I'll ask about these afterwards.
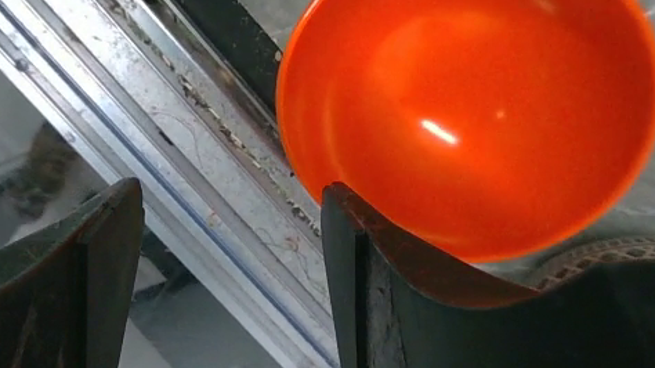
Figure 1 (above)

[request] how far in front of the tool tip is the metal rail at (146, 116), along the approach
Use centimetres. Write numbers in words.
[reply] Nine centimetres.
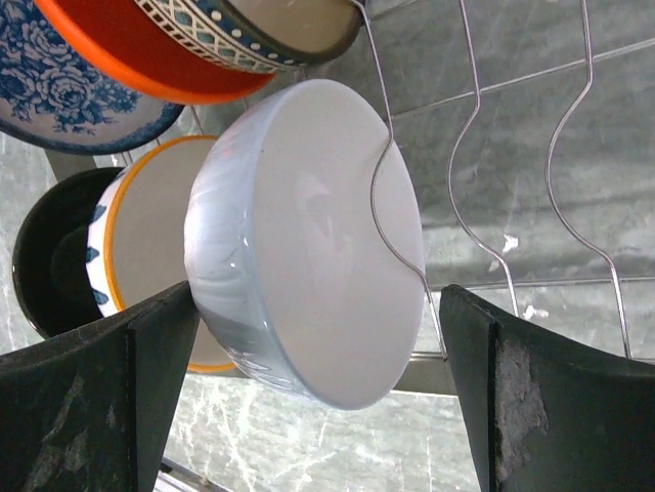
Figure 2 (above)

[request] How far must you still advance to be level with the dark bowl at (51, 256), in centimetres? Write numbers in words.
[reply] Seven centimetres.
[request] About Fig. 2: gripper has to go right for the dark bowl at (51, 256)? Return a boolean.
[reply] False
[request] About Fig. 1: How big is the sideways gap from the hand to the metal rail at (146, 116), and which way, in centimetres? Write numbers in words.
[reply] Five centimetres to the left.
